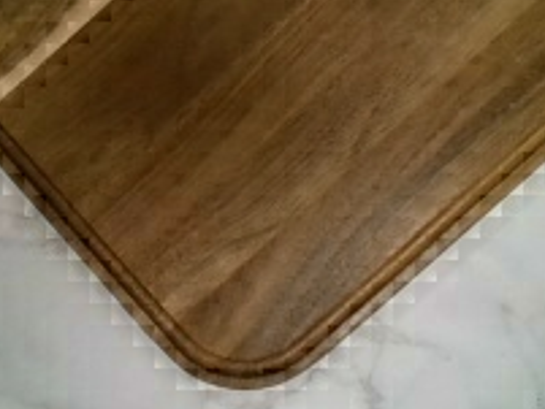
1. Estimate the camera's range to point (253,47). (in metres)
about 0.455m
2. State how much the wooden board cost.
I can't tell what the wooden board cost from a photo.
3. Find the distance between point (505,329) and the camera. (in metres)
about 0.461m
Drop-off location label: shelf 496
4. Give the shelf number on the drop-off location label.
Shelf 496
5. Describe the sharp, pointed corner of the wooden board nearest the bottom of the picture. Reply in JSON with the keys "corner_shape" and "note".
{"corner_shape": "rounded", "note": "The corner of the wooden board near the bottom is rounded, not sharp and pointed."}
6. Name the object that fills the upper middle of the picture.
It is a brown wooden board, which looks like a cutting board.
